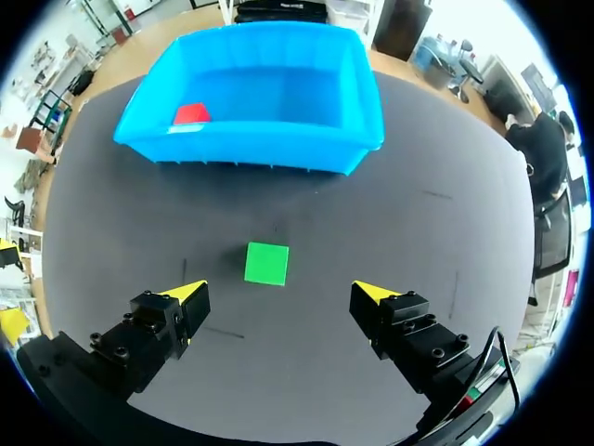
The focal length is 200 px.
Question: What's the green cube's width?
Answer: Roughly 3.1 cm.

